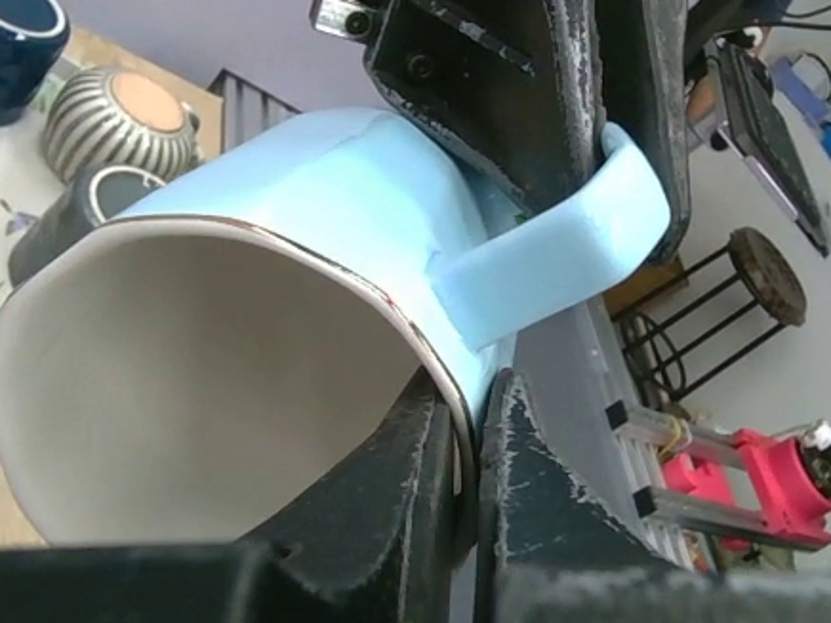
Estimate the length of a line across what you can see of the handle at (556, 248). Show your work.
Real span ~ 4.4 cm
Opposite edges: (457, 328), (652, 172)
Span in the image = sqrt((652 - 457)**2 + (328 - 172)**2) = 250 px
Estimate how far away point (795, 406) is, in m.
2.551
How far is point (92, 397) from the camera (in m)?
0.148
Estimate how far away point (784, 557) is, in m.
1.096
